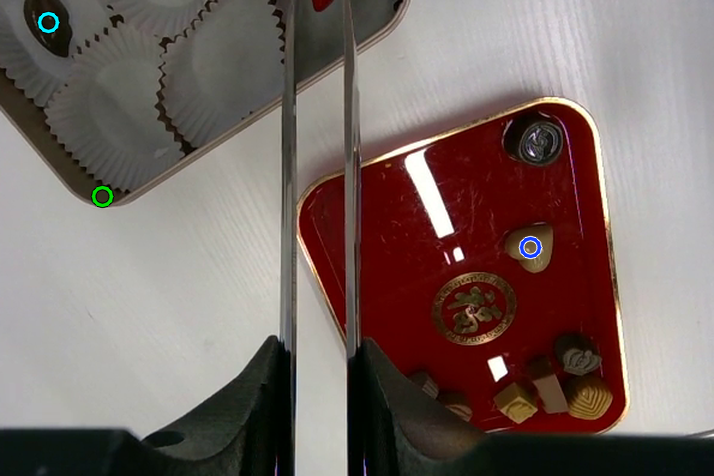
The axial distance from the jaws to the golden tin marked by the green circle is 0.106 m.
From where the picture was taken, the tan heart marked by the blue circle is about 0.276 m away.
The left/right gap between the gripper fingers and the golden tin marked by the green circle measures 0.110 m left.
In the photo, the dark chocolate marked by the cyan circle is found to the left of the gripper.
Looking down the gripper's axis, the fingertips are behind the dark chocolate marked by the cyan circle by 0.170 m.
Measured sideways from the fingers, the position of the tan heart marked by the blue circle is 0.122 m right.
